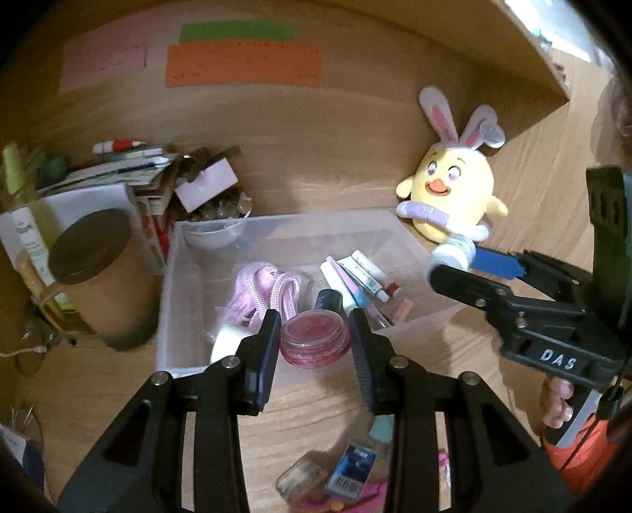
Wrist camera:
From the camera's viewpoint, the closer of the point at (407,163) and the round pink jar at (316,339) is the round pink jar at (316,339).
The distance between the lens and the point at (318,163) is 36.9 cm.
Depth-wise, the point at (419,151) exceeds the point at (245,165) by 8.3 cm.
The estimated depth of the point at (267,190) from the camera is 36.6 cm.
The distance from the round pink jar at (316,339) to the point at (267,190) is 30.6 cm.
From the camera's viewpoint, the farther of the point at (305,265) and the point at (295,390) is the point at (305,265).
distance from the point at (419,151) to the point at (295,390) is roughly 44.7 cm
